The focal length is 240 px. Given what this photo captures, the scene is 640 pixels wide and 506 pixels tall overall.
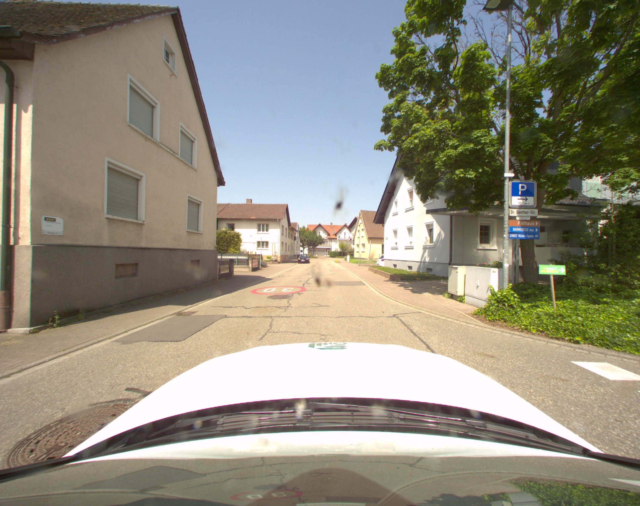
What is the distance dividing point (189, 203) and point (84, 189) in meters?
4.82

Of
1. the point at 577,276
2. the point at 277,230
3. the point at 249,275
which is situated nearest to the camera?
the point at 577,276

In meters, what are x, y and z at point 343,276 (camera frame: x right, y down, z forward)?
(1.26, 1.61, 15.74)

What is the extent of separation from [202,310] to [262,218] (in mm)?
28121

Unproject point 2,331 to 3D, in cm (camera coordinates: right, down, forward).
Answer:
(-594, 146, 442)

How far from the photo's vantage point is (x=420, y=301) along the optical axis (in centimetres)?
750

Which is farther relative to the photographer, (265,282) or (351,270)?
(351,270)

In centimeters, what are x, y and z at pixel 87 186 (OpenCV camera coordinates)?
(-562, -153, 569)

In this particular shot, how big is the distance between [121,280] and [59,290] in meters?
1.60

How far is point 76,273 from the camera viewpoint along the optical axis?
5.38 metres

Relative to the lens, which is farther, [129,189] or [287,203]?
[287,203]

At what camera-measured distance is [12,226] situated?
455 cm

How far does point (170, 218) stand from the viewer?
8.92m

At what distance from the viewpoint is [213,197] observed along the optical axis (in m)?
12.5

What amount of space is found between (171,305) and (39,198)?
371 centimetres

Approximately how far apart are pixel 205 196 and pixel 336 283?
25.0 feet

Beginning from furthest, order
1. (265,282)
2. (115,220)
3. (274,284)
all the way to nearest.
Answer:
(265,282) > (274,284) > (115,220)

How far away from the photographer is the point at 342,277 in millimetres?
15219

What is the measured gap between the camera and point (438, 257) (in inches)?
552

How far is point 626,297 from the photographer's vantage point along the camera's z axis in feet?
22.9

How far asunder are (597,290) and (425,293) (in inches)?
211

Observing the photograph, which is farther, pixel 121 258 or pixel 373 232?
pixel 373 232

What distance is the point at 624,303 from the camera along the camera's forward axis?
5.68 metres
